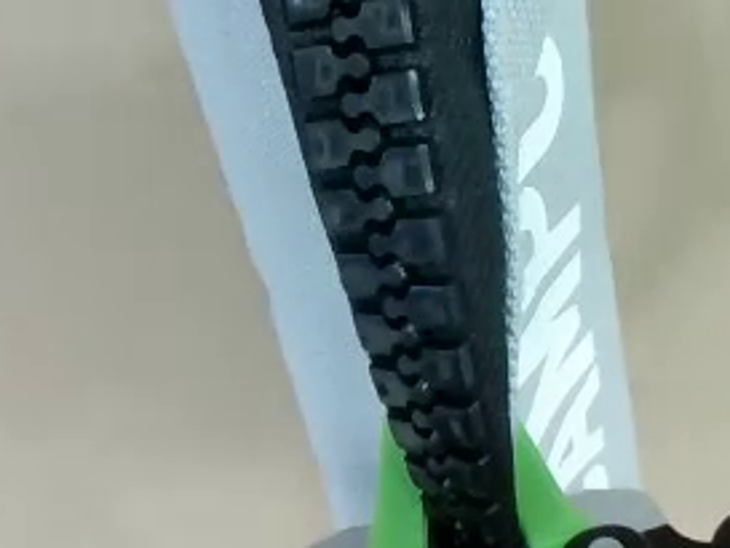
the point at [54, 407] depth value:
27 cm
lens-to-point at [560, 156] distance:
13 cm
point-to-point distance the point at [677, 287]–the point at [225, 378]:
13 cm
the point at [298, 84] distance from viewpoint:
10 cm
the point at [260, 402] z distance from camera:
28 cm
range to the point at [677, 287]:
27 cm
